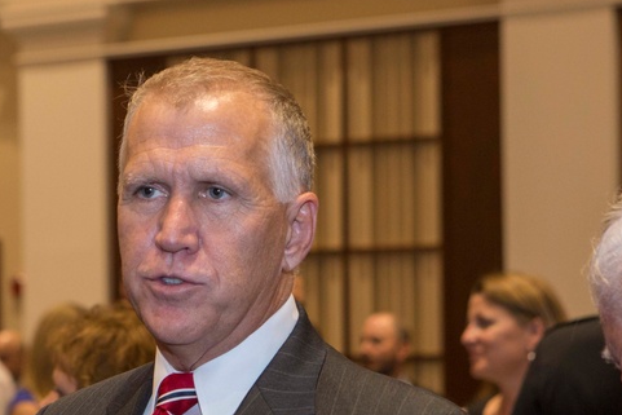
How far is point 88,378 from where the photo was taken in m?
3.40

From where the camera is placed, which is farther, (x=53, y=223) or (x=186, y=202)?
(x=53, y=223)

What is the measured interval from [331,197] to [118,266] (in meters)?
1.61

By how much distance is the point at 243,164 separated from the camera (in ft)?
7.10

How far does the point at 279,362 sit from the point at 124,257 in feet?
1.12

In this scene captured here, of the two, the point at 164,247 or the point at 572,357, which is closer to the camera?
the point at 164,247

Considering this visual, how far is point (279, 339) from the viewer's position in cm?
219

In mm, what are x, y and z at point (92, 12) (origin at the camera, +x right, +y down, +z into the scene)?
(-1518, -1357, 9465)

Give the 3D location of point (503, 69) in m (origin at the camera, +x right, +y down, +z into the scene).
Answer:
(1.17, -0.84, 8.51)

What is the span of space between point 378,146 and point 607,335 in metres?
6.93

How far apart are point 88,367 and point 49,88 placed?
653 cm

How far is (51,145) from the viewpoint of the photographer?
9630 millimetres

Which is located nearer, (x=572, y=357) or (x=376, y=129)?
(x=572, y=357)

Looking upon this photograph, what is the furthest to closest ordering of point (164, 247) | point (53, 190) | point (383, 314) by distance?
1. point (53, 190)
2. point (383, 314)
3. point (164, 247)

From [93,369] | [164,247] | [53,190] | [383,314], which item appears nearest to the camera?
[164,247]

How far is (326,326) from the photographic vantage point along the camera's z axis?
9.10 meters

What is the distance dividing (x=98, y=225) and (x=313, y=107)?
172cm

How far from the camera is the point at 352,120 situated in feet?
30.0

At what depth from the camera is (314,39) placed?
9181mm

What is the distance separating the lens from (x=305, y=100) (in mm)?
9242

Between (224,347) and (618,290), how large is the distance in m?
0.61

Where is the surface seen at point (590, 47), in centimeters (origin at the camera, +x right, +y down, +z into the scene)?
(165, -95, 828)

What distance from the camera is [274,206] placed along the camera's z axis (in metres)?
2.21
